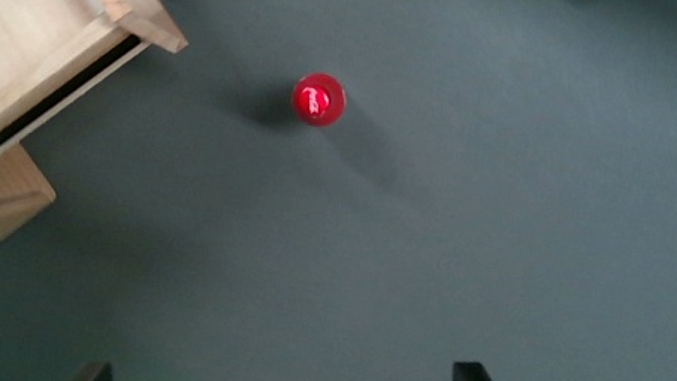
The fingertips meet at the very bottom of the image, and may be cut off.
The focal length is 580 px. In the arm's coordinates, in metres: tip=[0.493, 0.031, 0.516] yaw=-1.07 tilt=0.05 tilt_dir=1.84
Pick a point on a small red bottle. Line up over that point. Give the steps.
Small red bottle: pixel (317, 93)
Where the gripper would land: (330, 167)
Gap right in the image: about -0.005 m
Gap up in the image: about 0.083 m
Image right, in the arm's axes = (cos(yaw), sin(yaw)) = (cos(-1.07), sin(-1.07)) = (0.480, -0.877)
Image up, in the arm's axes = (-sin(yaw), cos(yaw)) = (0.877, 0.480)
Move = gap right * image right + gap up * image up = -0.005 * (0.480, -0.877) + 0.083 * (0.877, 0.480) = (0.070, 0.044) m
Target = tip + move = (0.493, 0.031) + (0.070, 0.044) = (0.563, 0.075) m
Distance to move = sqrt(0.070^2 + 0.044^2) = 0.083 m
Lined up before the move (within 0.02 m)? 0.083 >= 0.02, so no
